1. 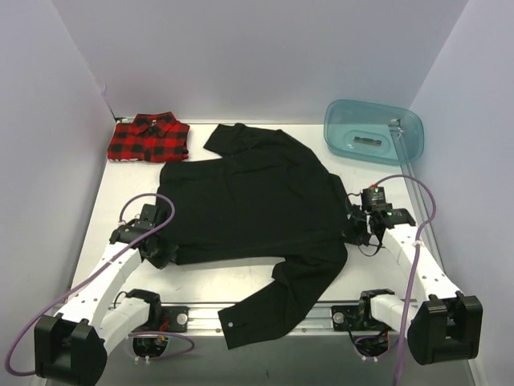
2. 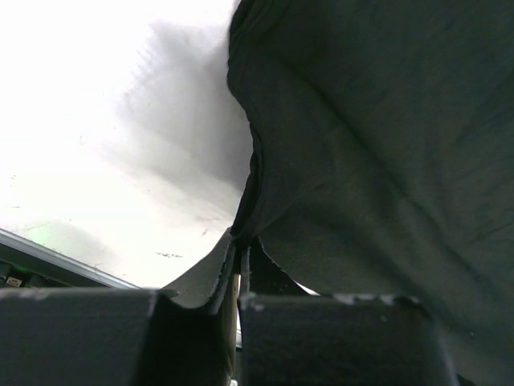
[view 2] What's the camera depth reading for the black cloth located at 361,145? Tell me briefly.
The black cloth located at 361,145 is at a depth of 18.0 cm.

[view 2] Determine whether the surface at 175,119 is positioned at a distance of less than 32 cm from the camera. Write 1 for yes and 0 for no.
1

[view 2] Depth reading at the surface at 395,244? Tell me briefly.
Seen from the camera, the surface at 395,244 lies at a depth of 22.4 cm.

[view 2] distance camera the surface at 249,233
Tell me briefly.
From the lens, the surface at 249,233 is about 13.1 cm away.

